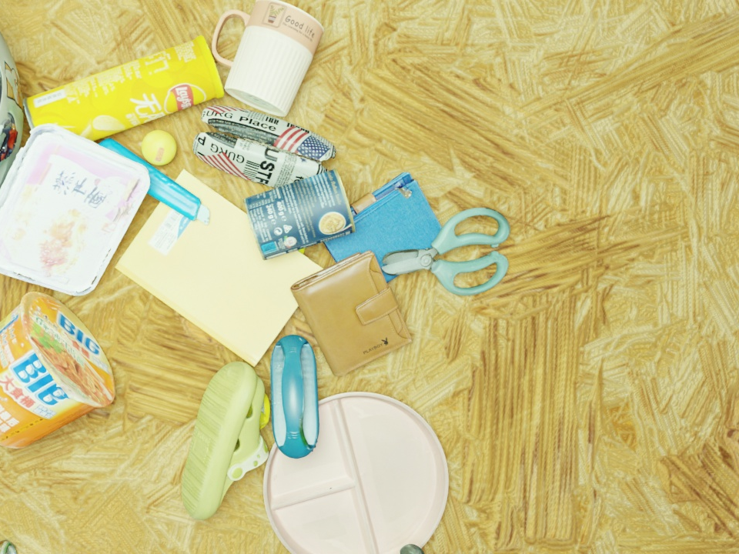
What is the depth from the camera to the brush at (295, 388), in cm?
81.6
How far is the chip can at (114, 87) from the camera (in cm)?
79.6
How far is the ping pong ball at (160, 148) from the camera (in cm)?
81.8
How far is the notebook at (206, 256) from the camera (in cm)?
83.8
